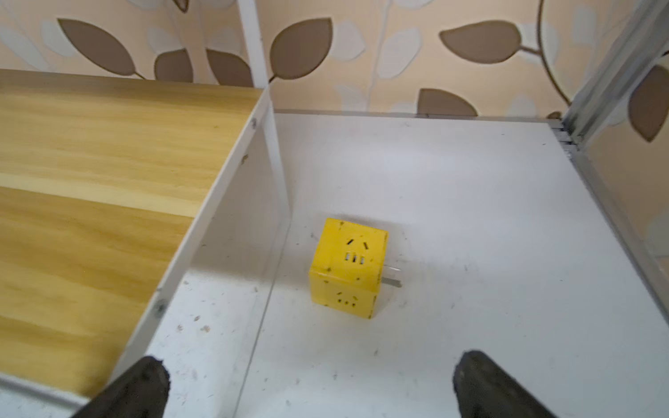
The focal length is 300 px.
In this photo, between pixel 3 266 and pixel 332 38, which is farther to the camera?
pixel 332 38

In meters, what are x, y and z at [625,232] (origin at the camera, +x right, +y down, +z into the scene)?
(0.328, 0.025, 0.374)

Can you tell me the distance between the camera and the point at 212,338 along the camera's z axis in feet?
0.882

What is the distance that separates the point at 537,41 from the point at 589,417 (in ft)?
1.337

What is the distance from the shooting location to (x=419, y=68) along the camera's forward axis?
46.0cm

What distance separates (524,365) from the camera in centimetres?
27.0

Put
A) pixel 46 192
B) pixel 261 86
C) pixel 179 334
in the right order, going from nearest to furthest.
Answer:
1. pixel 46 192
2. pixel 261 86
3. pixel 179 334

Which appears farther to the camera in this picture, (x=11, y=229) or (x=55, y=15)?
(x=55, y=15)

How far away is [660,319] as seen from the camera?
300 millimetres

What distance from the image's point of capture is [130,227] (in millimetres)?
148

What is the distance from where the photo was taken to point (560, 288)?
1.031ft

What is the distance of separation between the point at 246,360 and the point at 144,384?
191mm

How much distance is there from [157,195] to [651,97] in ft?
1.826

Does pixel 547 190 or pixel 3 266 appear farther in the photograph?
pixel 547 190

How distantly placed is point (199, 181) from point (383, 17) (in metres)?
0.364

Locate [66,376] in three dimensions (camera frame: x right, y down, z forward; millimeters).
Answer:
(-103, 60, 106)

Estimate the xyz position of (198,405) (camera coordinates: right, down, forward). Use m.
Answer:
(-0.112, 0.151, 0.237)

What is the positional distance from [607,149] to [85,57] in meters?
0.817

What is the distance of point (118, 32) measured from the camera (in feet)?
1.408

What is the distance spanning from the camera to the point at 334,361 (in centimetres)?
26.3

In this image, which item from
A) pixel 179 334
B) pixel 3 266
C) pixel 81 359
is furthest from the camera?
pixel 179 334

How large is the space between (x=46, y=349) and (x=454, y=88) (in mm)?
526

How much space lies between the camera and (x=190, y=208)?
15.6 centimetres
